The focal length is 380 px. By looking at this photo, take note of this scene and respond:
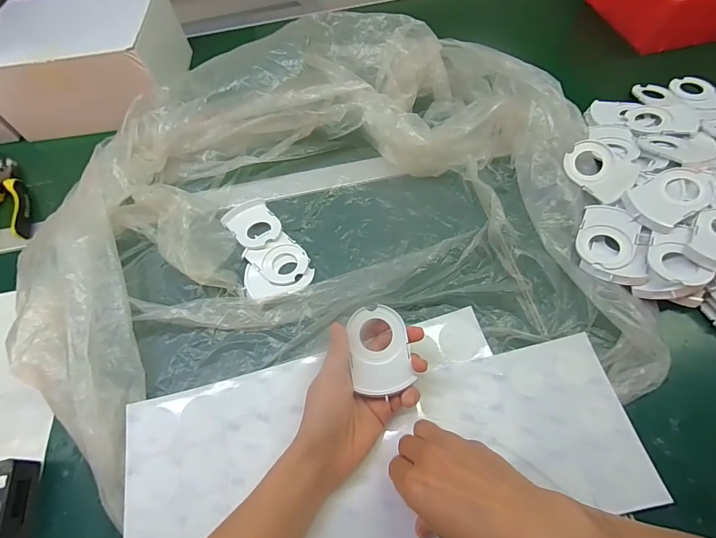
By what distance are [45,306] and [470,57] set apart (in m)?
0.550

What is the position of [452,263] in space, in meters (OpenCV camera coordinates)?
(0.103, -0.006, 0.413)

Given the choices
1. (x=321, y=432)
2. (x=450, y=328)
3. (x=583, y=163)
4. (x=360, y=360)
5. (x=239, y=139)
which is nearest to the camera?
(x=321, y=432)

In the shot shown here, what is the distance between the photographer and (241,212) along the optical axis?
0.478 metres

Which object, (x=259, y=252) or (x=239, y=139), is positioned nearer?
(x=259, y=252)

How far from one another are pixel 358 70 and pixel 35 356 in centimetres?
48.5

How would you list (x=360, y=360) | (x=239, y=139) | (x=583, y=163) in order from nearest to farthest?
(x=360, y=360)
(x=583, y=163)
(x=239, y=139)

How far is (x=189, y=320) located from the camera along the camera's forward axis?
15.85 inches

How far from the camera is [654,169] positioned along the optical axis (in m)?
0.429

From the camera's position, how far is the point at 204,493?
329mm

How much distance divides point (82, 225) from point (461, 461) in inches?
17.29

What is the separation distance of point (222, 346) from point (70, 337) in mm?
137

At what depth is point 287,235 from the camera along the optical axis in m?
0.458

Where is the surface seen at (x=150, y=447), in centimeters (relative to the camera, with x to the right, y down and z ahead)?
(-18.6, 16.0, 34.1)

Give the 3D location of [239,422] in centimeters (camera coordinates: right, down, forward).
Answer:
(-11.1, 14.4, 35.6)

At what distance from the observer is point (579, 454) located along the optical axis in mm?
321

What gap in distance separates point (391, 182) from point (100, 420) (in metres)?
0.398

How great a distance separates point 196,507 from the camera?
1.059 ft

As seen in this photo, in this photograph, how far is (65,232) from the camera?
1.341 ft

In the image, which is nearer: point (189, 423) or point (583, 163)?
point (189, 423)

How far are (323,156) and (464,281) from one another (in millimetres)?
264

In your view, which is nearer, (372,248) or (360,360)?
(360,360)

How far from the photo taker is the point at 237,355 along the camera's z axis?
39.4 cm
